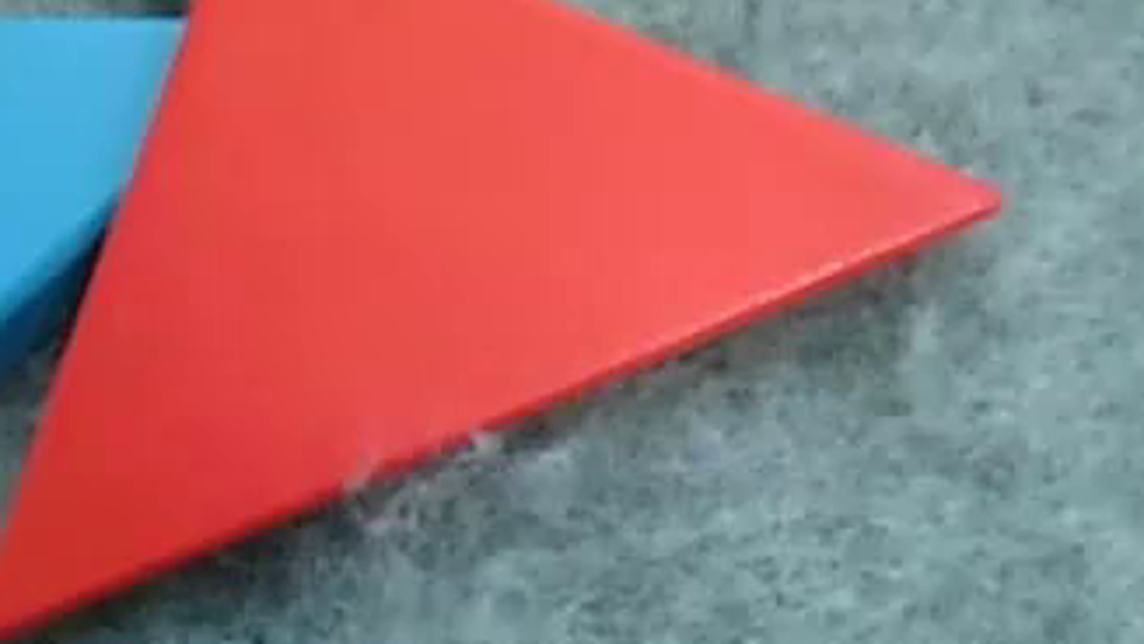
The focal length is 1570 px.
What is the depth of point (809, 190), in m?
0.128
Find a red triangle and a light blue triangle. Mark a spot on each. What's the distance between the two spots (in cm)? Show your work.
Red triangle: at (435, 201), depth: about 12.7 cm
Light blue triangle: at (61, 96), depth: about 13.7 cm
Offset in the image plane: about 3.5 cm
Depth offset = 13.7 - 12.7 = 1.0 cm
Distance = sqrt(offset in the image plane^2 + depth offset^2) = sqrt(3.5^2 + 1.0^2) = 3.6 cm
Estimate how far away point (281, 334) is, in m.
0.128
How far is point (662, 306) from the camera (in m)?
0.128
